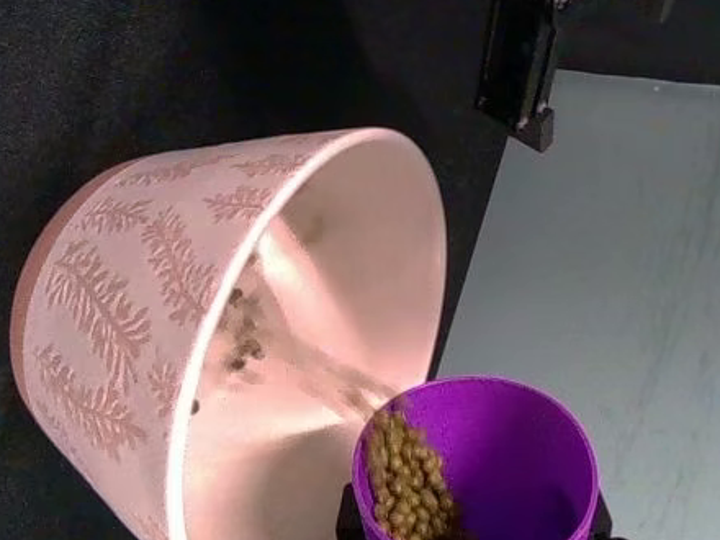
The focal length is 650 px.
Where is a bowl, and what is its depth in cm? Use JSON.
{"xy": [102, 306], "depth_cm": 14.3}
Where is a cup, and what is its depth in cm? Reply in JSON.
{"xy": [501, 470], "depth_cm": 16.4}
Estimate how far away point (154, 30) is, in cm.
18.8
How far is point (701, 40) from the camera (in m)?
0.71
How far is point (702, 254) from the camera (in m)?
0.73
